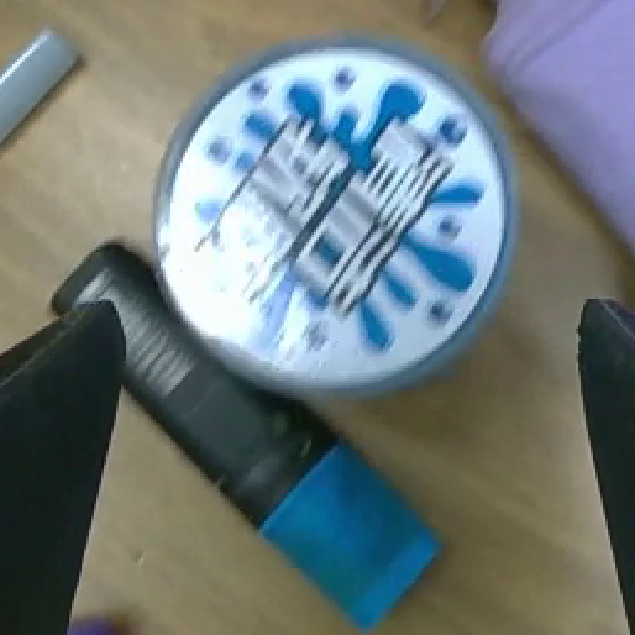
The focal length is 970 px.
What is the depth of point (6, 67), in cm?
24.3
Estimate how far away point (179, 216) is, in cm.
17.0
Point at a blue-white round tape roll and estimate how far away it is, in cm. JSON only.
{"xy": [337, 191], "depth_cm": 16.9}
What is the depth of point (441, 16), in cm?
24.7
